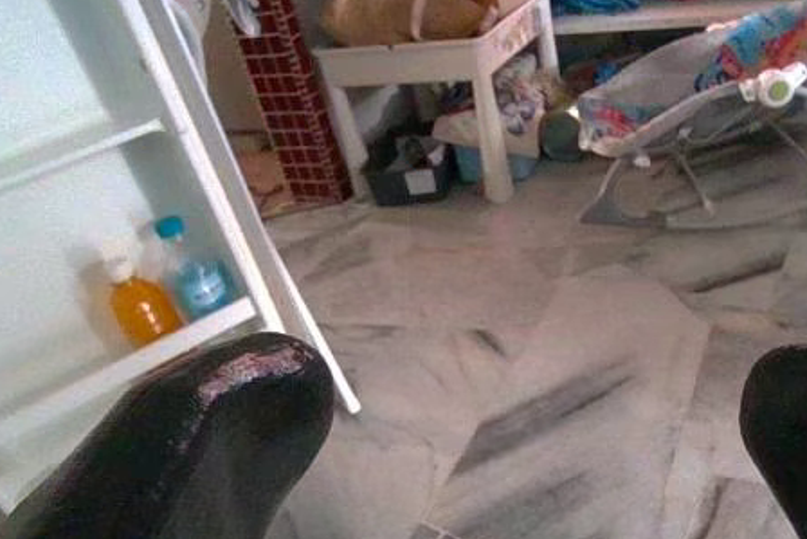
### If I put my fingers on the right side of the orange bottle located at (143, 307), from the camera's view, are they between the orange bottle located at (143, 307) and the baby bouncer?
yes

### Is it accurate to tell a viewer of this photo that the baby bouncer sits on the right side of the orange bottle located at (143, 307)?
yes

### Does the baby bouncer fail to be nearer the lens than the orange bottle located at (143, 307)?
yes

